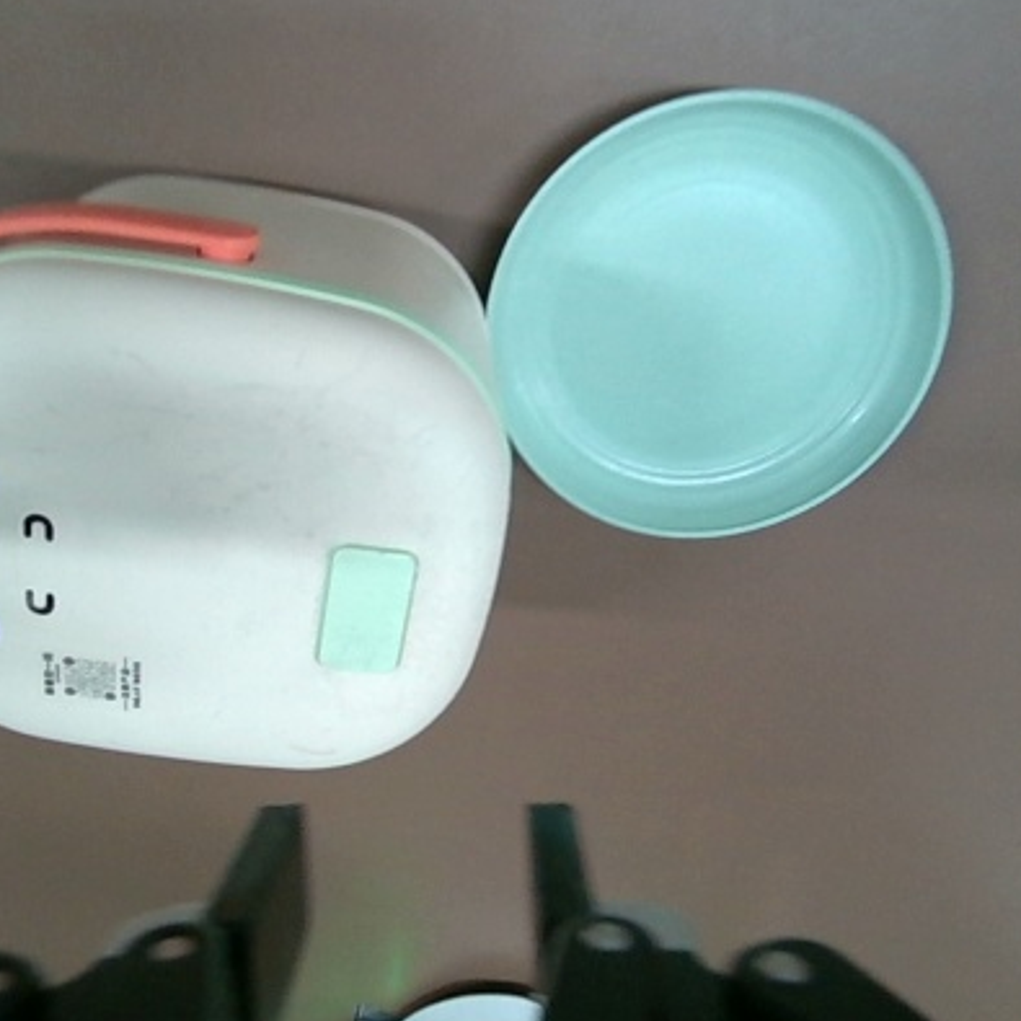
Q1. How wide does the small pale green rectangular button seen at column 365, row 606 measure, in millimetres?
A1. 25

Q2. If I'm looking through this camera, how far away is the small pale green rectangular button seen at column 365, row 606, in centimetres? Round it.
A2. 29

